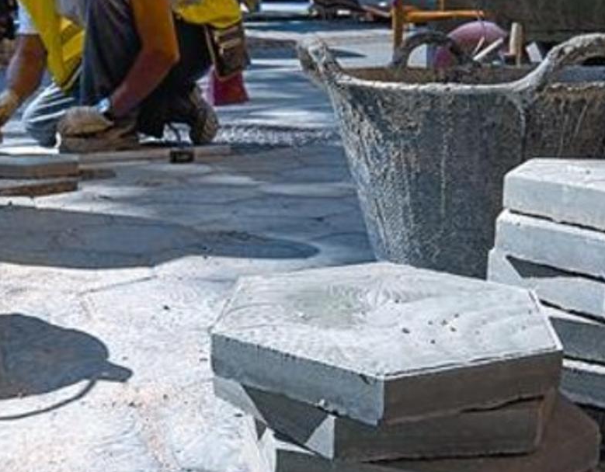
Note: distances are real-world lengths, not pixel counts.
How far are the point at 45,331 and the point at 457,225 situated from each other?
96cm

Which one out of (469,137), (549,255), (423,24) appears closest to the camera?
(549,255)

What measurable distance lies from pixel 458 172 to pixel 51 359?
0.97 m

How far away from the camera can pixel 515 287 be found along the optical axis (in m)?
1.90

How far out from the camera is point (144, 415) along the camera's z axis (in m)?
2.01

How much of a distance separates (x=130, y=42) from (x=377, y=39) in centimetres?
1005

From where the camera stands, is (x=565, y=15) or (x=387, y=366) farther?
(x=565, y=15)

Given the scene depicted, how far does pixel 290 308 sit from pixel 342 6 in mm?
19238

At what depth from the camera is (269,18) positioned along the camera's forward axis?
64.6 feet

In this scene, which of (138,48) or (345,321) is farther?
(138,48)

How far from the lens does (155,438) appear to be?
1923 mm

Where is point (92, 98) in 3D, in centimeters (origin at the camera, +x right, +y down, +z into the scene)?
(-93, -61, 472)

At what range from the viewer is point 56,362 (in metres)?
2.25

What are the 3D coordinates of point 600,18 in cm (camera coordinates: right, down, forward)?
(126, -92, 462)

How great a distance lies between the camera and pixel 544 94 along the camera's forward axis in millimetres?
2309

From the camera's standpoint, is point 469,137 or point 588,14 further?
point 588,14

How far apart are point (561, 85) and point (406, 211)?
450 mm

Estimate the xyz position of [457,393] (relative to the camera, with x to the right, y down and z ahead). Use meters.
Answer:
(0.21, 0.21, 1.48)

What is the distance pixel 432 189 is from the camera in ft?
8.08

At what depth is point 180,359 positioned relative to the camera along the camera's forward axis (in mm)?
2296

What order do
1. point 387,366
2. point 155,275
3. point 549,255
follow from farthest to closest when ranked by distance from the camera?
point 155,275 → point 549,255 → point 387,366

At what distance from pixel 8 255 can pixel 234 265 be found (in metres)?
0.66

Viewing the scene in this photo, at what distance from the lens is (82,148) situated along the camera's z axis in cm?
466
